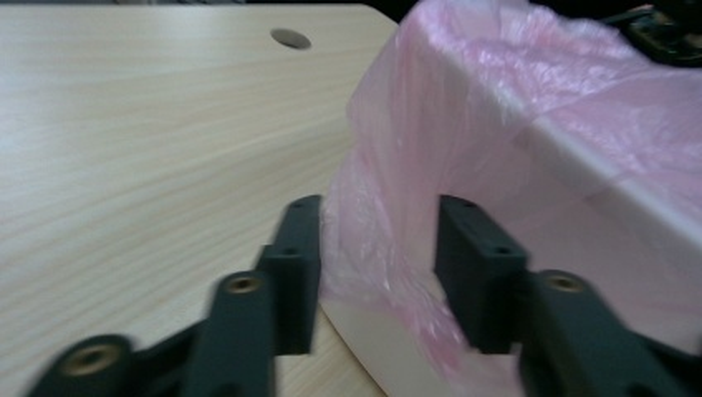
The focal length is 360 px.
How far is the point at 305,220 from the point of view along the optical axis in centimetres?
9.0

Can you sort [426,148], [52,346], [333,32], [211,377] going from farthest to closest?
[333,32] > [52,346] > [426,148] > [211,377]

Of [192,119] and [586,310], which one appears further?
[192,119]

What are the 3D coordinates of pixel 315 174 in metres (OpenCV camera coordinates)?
(-0.026, -0.018, 0.281)

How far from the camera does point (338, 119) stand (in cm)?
34.4

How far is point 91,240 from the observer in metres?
0.186

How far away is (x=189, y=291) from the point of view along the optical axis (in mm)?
187

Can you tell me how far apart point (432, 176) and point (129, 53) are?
1.025 feet

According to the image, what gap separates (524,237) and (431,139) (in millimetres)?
38

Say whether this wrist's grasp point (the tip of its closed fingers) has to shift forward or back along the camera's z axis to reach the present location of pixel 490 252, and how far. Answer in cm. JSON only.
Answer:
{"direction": "back", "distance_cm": 3.8}

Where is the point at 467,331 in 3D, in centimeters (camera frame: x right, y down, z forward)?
(2.6, 3.0, 7.9)

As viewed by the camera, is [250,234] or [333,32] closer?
[250,234]

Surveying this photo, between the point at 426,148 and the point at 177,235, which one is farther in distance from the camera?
the point at 177,235

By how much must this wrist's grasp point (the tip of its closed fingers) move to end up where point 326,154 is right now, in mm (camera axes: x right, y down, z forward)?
(-29, -43, 191)

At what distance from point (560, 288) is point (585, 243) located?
0.101 ft

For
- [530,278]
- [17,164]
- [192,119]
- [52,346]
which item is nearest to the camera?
[530,278]

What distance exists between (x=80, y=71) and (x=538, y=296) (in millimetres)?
334

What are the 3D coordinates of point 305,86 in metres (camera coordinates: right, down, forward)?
(-0.045, -0.113, 0.365)

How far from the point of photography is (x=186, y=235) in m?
0.207

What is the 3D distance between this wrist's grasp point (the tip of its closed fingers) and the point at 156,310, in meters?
0.132

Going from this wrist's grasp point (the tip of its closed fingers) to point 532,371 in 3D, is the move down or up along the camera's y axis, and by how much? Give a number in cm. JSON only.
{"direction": "down", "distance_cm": 2.5}

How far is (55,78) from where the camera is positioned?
25.6 centimetres

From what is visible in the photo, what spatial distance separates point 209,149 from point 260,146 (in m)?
0.039

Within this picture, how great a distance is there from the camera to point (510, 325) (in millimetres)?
76

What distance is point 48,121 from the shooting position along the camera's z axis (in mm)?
228

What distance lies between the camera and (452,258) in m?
0.087

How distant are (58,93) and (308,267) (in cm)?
27.4
